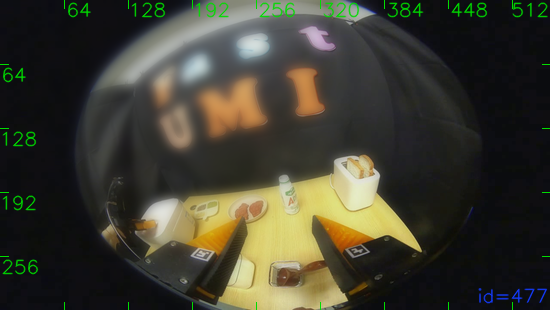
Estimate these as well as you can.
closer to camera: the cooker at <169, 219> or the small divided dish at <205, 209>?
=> That's the cooker.
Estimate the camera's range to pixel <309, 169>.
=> It's about 0.879 meters away.
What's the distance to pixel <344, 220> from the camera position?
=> Somewhere near 0.386 meters.
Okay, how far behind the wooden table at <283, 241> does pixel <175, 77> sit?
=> My estimate is 0.248 meters.
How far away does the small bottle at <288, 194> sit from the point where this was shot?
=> Roughly 0.463 meters.
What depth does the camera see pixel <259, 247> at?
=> Somewhere near 0.368 meters.
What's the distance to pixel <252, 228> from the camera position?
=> I'd estimate 0.468 meters.
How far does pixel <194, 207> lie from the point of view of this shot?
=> Its depth is about 0.726 meters.
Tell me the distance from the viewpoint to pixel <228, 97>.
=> 0.701 meters.
